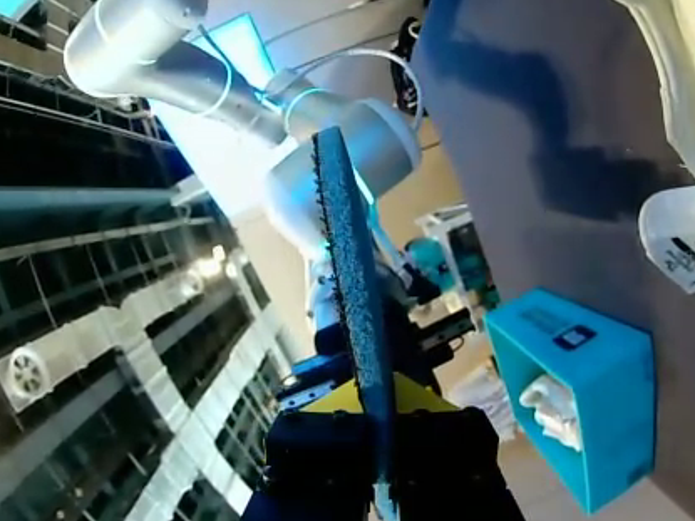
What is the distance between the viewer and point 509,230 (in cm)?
72.4

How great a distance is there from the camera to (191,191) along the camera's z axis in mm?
5475

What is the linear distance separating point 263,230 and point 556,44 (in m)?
2.273

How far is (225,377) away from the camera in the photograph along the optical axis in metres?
5.578

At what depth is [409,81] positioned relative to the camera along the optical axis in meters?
1.504

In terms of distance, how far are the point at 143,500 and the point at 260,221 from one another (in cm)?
389.2

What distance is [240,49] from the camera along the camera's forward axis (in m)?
1.437

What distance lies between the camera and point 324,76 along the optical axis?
77.44 inches

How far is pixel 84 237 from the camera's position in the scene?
3909 mm

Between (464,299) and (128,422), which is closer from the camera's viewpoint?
(464,299)

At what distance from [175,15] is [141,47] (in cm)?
5.4

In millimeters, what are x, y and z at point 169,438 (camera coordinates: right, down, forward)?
(-2500, 2462, 4024)

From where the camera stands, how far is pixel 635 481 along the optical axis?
13.96 inches

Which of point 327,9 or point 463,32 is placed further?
point 327,9

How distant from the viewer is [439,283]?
200.0cm

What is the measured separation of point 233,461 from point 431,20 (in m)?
6.157

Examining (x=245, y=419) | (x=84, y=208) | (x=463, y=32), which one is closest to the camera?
(x=463, y=32)

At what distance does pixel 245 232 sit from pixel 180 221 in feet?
13.435

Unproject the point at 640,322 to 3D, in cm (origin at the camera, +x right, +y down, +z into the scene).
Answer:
(38.7, 9.1, 34.9)

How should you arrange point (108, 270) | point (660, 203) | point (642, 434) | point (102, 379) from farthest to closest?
point (108, 270)
point (102, 379)
point (642, 434)
point (660, 203)

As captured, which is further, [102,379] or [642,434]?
[102,379]

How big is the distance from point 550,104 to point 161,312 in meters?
5.471

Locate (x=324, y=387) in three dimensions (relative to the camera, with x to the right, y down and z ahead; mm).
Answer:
(-16, 80, 213)
